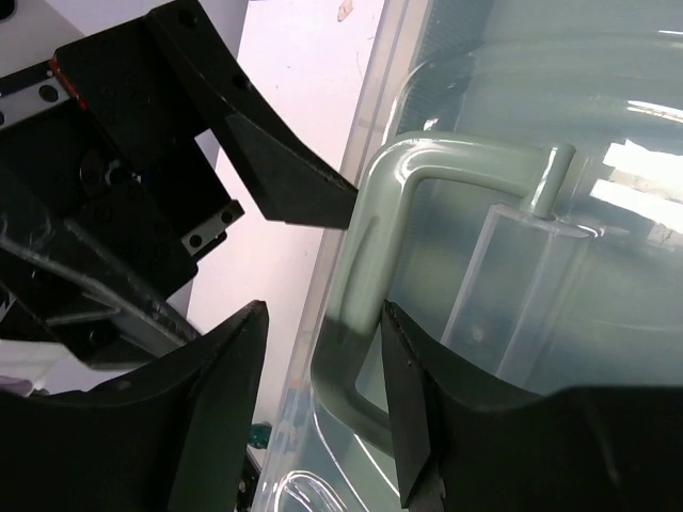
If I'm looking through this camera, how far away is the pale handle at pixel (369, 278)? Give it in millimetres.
142 millimetres
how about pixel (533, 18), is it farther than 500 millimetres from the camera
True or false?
False
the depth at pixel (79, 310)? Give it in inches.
5.8 inches
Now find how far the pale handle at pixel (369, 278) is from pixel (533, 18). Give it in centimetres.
15.4 centimetres
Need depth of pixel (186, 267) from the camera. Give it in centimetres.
18.8 centimetres
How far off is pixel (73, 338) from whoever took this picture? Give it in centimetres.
15.0 centimetres
